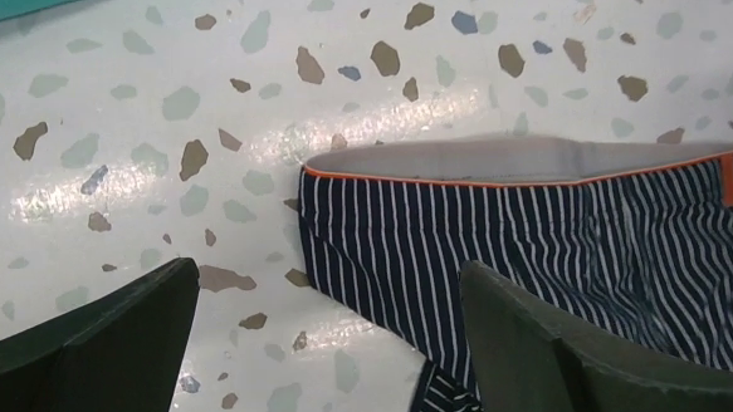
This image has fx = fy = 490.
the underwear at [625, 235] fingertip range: 7.5 in.
